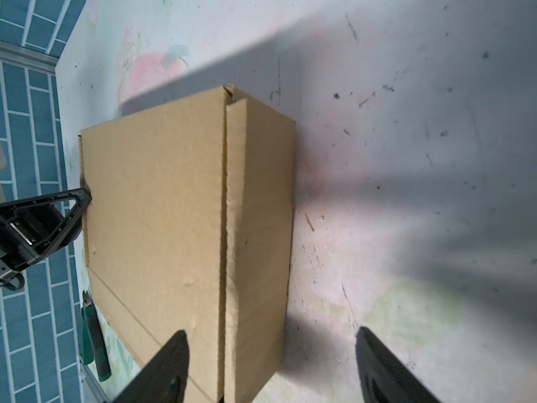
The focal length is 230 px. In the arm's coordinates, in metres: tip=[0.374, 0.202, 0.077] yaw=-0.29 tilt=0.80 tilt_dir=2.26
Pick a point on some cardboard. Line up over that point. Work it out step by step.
Cardboard: pixel (188, 167)
Spot straight below the gripper: (330, 293)
Offset right in the image ≈ -0.064 m
Offset up in the image ≈ 0.073 m
Image right, in the arm's axes = (cos(yaw), sin(yaw)) = (cos(-0.29), sin(-0.29)) = (0.958, -0.286)
Image up, in the arm's axes = (-sin(yaw), cos(yaw)) = (0.286, 0.958)
Move = offset right · image right + offset up · image up = -0.064 · (0.958, -0.286) + 0.073 · (0.286, 0.958) = (-0.040, 0.088) m
New position = tip + move = (0.374, 0.202) + (-0.040, 0.088) = (0.334, 0.290) m
Distance to move = √((-0.040)² + 0.088²) = 0.097 m
Lined up to begin with (within 0.02 m)? 0.097 ≥ 0.02, so no
